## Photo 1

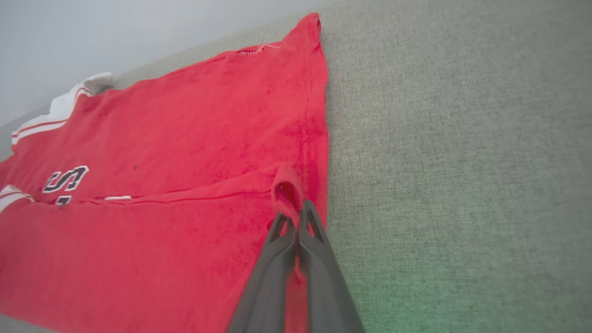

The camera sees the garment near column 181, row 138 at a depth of 7.3 inches.
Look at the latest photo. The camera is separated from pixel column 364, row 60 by 7.1 inches.
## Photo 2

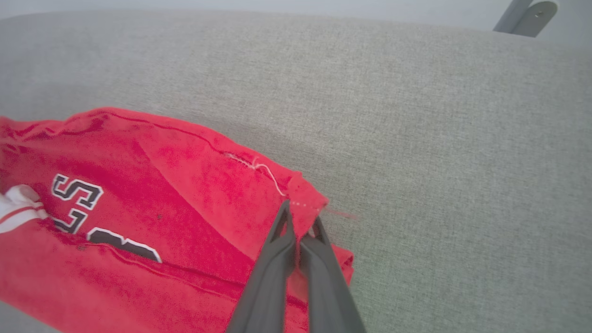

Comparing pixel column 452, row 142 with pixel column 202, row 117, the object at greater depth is pixel column 202, row 117.
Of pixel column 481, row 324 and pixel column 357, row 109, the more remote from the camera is pixel column 357, row 109.
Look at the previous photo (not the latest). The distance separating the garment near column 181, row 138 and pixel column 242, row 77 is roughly 2.8 inches.
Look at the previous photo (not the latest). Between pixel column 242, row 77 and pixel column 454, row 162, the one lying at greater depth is pixel column 242, row 77.
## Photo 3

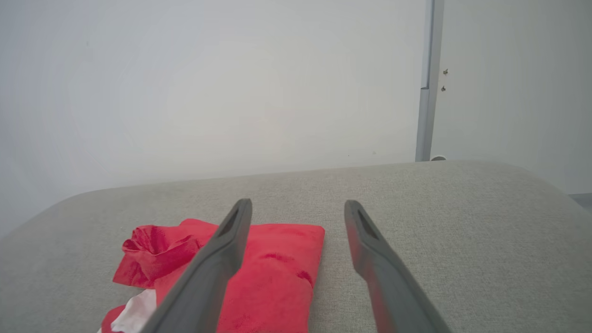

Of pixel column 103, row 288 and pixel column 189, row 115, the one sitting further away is pixel column 189, row 115.
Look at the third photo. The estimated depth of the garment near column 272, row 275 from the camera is 7.4 inches.
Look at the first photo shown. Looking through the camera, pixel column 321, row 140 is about 5.8 inches away.
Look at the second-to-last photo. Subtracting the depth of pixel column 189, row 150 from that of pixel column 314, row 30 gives 2.6 inches.
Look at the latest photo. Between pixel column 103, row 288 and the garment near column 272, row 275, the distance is 9.6 inches.
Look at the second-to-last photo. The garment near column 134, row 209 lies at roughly 7.7 inches from the camera.
